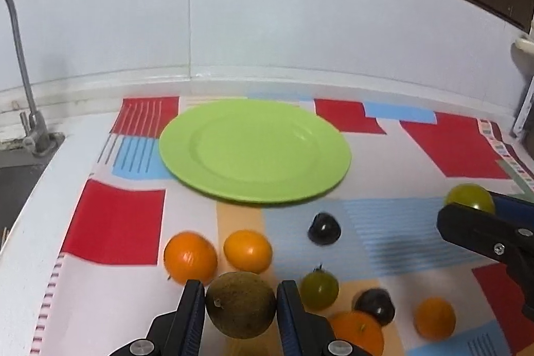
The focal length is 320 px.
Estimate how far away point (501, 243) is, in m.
0.09
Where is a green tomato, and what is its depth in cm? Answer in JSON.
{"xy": [470, 195], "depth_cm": 12.6}
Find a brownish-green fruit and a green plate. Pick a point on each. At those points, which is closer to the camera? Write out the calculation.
Brownish-green fruit: pixel (239, 299), depth ≈ 11.1 cm
Green plate: pixel (248, 150), depth ≈ 35.6 cm
Compare the depths: 11.1 < 35.6
Answer: brownish-green fruit
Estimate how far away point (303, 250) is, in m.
0.26
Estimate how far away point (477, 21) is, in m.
0.37
